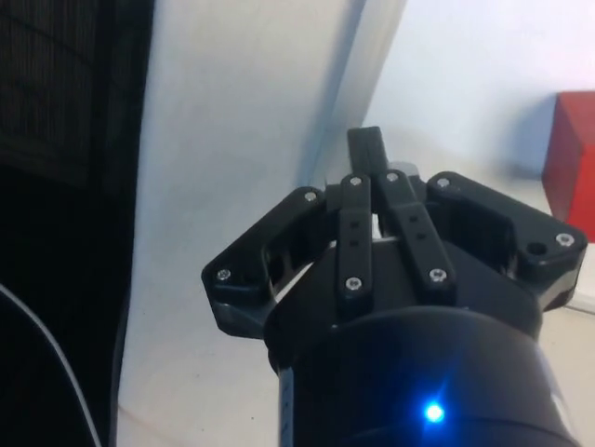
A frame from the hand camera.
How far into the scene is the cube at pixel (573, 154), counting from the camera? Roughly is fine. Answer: around 9 inches
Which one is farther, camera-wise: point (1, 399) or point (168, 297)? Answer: point (1, 399)
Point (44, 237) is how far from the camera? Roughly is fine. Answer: around 50 inches
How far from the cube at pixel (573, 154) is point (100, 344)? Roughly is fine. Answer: around 43 inches
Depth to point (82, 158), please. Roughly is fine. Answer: around 48 inches
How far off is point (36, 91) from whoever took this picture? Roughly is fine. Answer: around 45 inches
